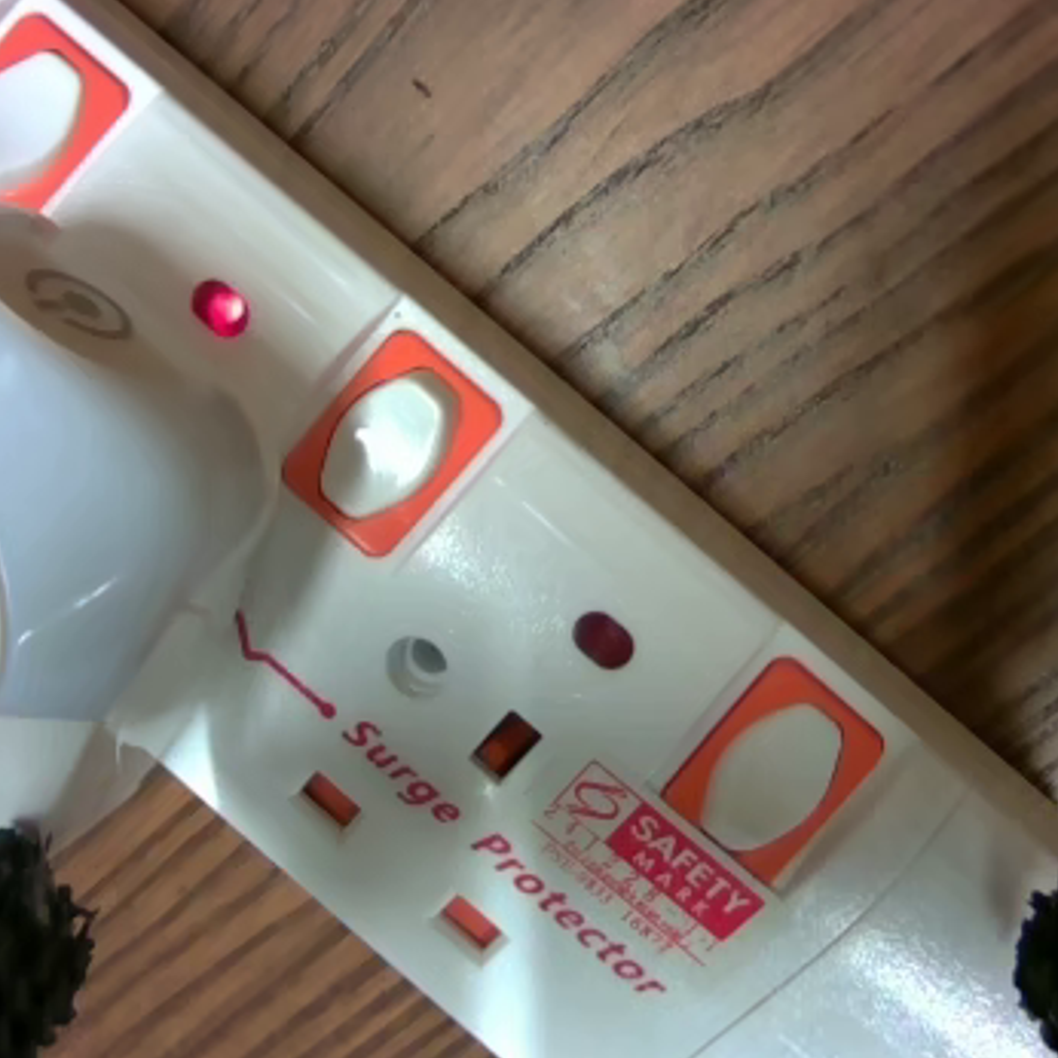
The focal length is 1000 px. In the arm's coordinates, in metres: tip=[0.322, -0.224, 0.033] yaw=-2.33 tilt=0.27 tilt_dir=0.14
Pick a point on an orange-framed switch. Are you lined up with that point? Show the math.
Orange-framed switch: at (759, 787)
Where the gripper would land: (600, 816)
Offset right in the image ~ 0.016 m
Offset up in the image ~ 0.005 m
Image right, in the arm's axes = (cos(yaw), sin(yaw)) = (cos(-2.33), sin(-2.33)) = (-0.688, -0.725)
Image up, in the arm's axes = (-sin(yaw), cos(yaw)) = (0.725, -0.688)
Move = offset right * image right + offset up * image up = 0.016 * (-0.688, -0.725) + 0.005 * (0.725, -0.688) = (-0.007, -0.015) m
Goal = tip + move = (0.322, -0.224) + (-0.007, -0.015) = (0.315, -0.239) m
Distance to move = sqrt((-0.007)**2 + (-0.015)**2) = 0.017 m
Lined up (within 0.02 m)? 0.017 < 0.02, so yes
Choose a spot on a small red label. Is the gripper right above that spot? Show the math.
Small red label: at (658, 848)
Where the gripper would land: (600, 816)
Offset right in the image ~ 0.006 m
Offset up in the image ~ -0.003 m
Image right, in the arm's axes = (cos(yaw), sin(yaw)) = (cos(-2.33), sin(-2.33)) = (-0.688, -0.725)
Image up, in the arm's axes = (-sin(yaw), cos(yaw)) = (0.725, -0.688)
Move = offset right * image right + offset up * image up = 0.006 * (-0.688, -0.725) + (-0.003) * (0.725, -0.688) = (-0.006, -0.002) m
Goal = tip + move = (0.322, -0.224) + (-0.006, -0.002) = (0.316, -0.226) m
Distance to move = sqrt((-0.006)**2 + (-0.002)**2) = 0.006 m
Lined up (within 0.02 m)? 0.006 < 0.02, so yes
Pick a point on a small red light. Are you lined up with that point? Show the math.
Small red light: at (224, 313)
Where the gripper would land: (600, 816)
Offset right in the image ~ -0.043 m
Offset up in the image ~ 0.053 m
Image right, in the arm's axes = (cos(yaw), sin(yaw)) = (cos(-2.33), sin(-2.33)) = (-0.688, -0.725)
Image up, in the arm's axes = (-sin(yaw), cos(yaw)) = (0.725, -0.688)
Move = offset right * image right + offset up * image up = -0.043 * (-0.688, -0.725) + 0.053 * (0.725, -0.688) = (0.068, -0.005) m
Goal = tip + move = (0.322, -0.224) + (0.068, -0.005) = (0.390, -0.229) m
Distance to move = sqrt(0.068**2 + (-0.005)**2) = 0.068 m
Lined up (within 0.02 m)? 0.068 >= 0.02, so no
